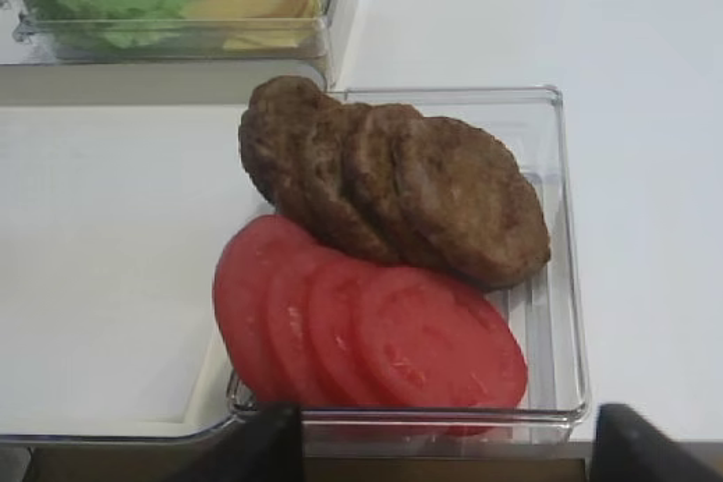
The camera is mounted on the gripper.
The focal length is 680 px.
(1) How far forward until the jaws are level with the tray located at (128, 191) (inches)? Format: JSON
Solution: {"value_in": 11.1}
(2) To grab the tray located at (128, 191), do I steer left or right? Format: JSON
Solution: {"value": "left"}
